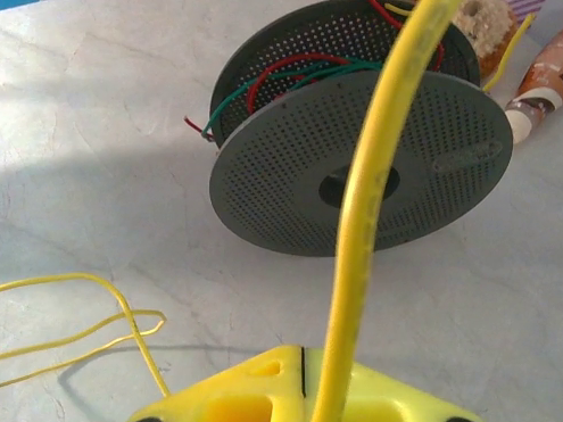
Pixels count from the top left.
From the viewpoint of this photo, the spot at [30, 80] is 50 centimeters away.
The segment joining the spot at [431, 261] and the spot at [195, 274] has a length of 20 centimeters.
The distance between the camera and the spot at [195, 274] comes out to 38 centimeters.
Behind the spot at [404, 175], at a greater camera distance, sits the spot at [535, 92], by 16 centimeters.
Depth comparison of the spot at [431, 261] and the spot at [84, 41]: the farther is the spot at [84, 41].
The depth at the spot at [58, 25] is 55 centimeters.
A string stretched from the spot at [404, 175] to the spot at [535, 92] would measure 26 centimeters.
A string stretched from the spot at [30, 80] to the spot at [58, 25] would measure 10 centimeters.
